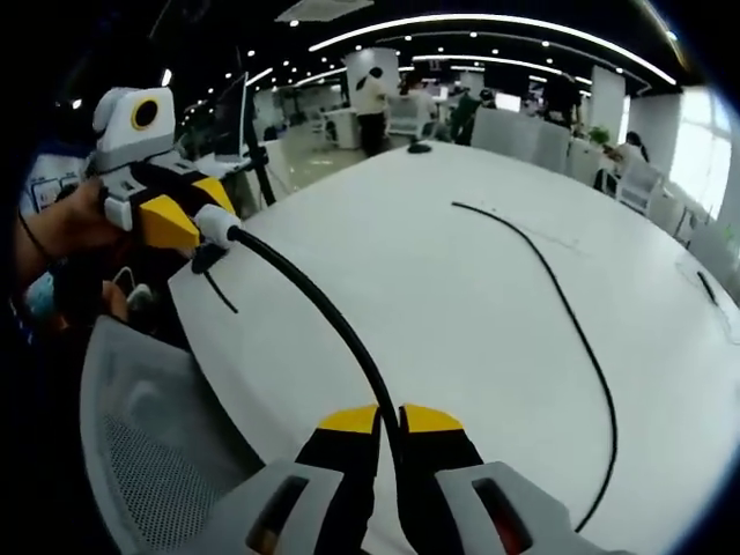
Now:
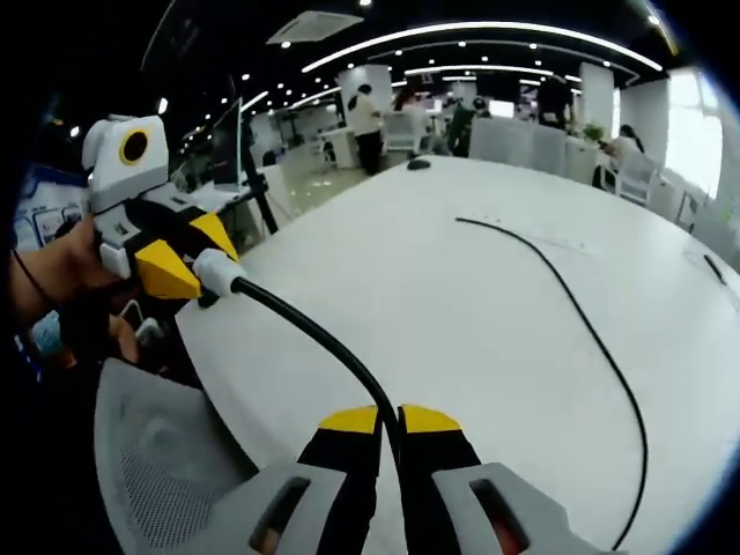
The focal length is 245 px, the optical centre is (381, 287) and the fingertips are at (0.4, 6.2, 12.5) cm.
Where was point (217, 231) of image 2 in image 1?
[219, 192]
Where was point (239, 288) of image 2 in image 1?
[236, 237]
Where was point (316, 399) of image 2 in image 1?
[305, 369]
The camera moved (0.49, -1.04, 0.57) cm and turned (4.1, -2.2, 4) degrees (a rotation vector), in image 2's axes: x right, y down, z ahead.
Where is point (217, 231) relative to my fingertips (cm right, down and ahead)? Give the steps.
In image 1: (219, 192)
Lens distortion: too large to triangulate
Estimated depth ≈ 13.1 cm
Right of the camera ≈ -10.7 cm
Down from the camera ≈ -3.7 cm
Offset = (right, down, depth) - fingertips = (-10.7, -3.7, 13.1) - (0.4, 6.2, 12.5) = (-11.1, -9.9, 0.6) cm
If I closed now, would that point be between the fingertips? no
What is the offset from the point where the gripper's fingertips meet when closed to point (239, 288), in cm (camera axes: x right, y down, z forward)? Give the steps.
In image 1: (236, 237)
Lens distortion: too large to triangulate
Estimated depth ≈ 9.8 cm
Right of the camera ≈ -6.4 cm
Down from the camera ≈ 0.0 cm
Offset = (right, down, depth) - fingertips = (-6.4, 0.0, 9.8) - (0.4, 6.2, 12.5) = (-6.8, -6.2, -2.7) cm
If I closed now, would that point be between the fingertips? no
